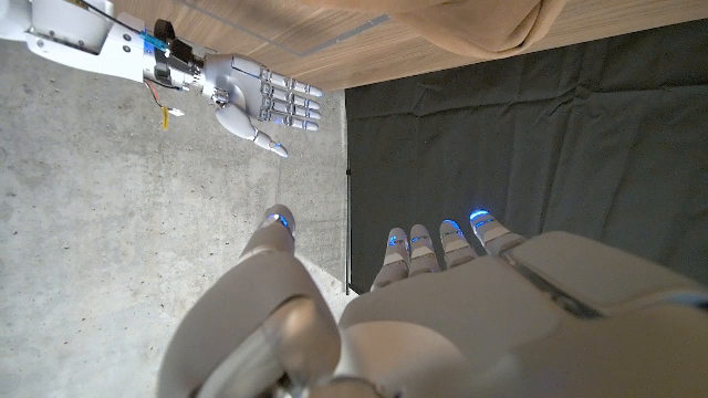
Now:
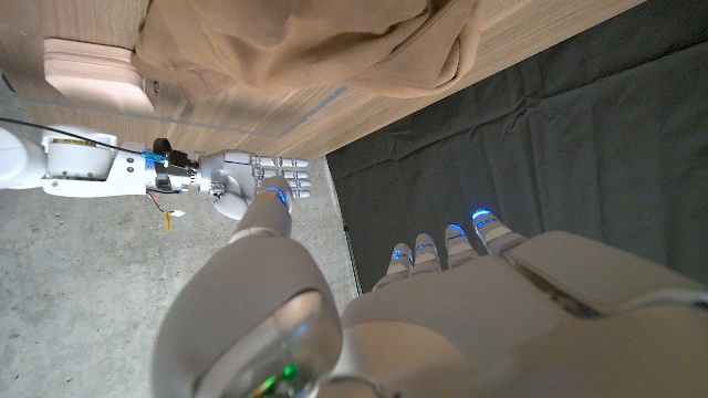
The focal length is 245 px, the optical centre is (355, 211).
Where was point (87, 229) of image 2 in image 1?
[85, 105]
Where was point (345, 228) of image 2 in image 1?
[348, 172]
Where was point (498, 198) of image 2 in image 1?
[508, 186]
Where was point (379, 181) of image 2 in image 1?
[395, 134]
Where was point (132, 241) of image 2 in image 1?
[131, 130]
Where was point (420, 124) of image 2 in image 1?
[455, 83]
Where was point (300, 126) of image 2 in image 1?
[325, 49]
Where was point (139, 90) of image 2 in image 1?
out of view
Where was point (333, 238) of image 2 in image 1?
[334, 178]
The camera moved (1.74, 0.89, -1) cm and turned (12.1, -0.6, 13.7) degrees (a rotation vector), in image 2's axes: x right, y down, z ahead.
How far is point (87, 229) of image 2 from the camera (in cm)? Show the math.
Match in image 1: (85, 105)
Lens distortion: small, but non-square pixels can throw off triangulation
Depth ≈ 63.5 cm
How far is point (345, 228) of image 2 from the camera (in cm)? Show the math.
Match in image 1: (348, 172)
Lens distortion: small
Without the rotation = (348, 172) rotated by (-12.1, 0.6, -13.7) degrees = (348, 226)
Parallax in x = 348 - 345 = 3 px, too small to triangulate
Depth ≈ 117.2 cm
